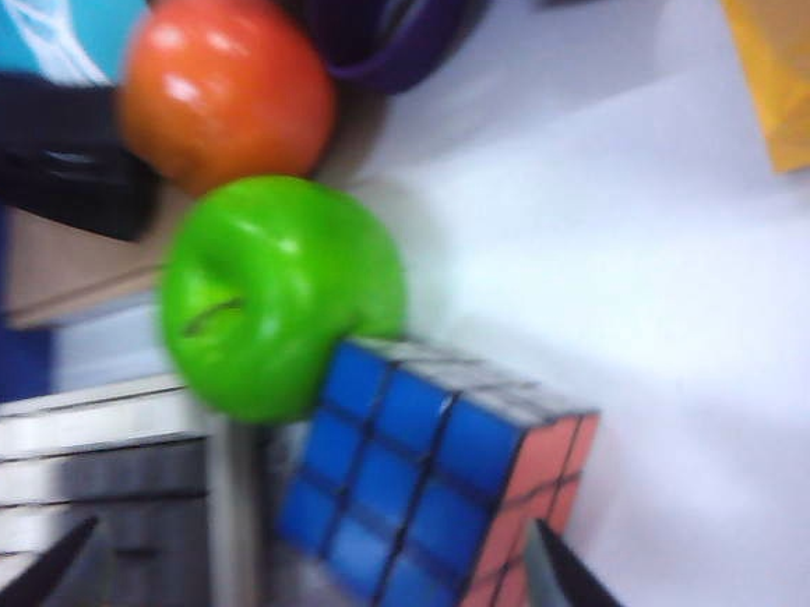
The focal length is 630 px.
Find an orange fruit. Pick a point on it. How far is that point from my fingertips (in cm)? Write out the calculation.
Where the fingertips would meet: pixel (312, 527), depth ≈ 9.5 cm
Orange fruit: pixel (225, 85), depth ≈ 20.5 cm
Ahead = object depth − fingertip depth = 20.5 − 9.5 = 11.0 cm
Right of the fingertips ≈ -3.9 cm
Down from the fingertips ≈ -9.9 cm
Distance = √(ahead² + right² + down²) = √(11.0² + (-3.9)² + (-9.9)²) = 15.3 cm
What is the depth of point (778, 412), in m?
0.158
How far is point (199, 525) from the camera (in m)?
0.222
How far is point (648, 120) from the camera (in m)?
0.188
